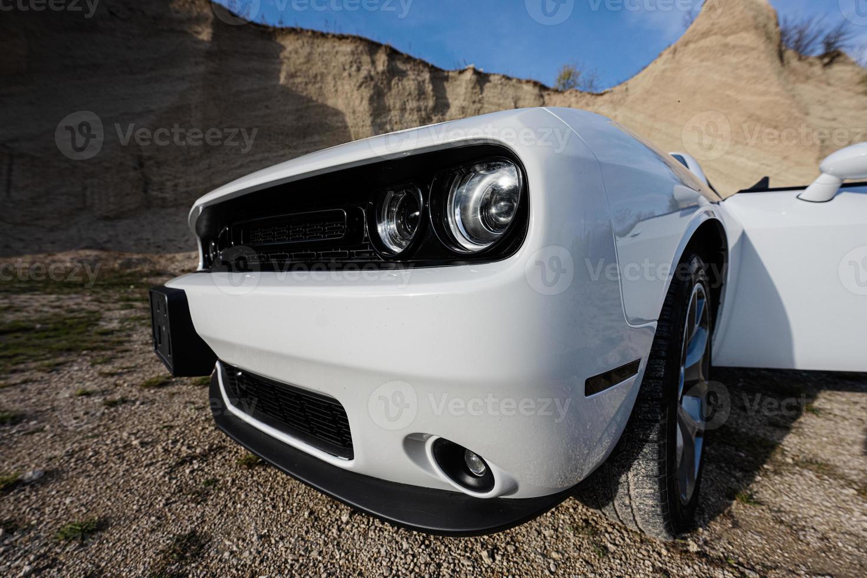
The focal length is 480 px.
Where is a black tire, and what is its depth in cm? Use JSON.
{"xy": [654, 428], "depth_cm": 115.2}
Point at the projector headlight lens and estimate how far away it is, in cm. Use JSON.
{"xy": [483, 203], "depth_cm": 99.0}
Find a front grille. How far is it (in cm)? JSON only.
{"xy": [291, 410], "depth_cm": 132.8}
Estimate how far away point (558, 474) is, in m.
0.985
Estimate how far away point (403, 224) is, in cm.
113.8
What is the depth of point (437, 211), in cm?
102.7
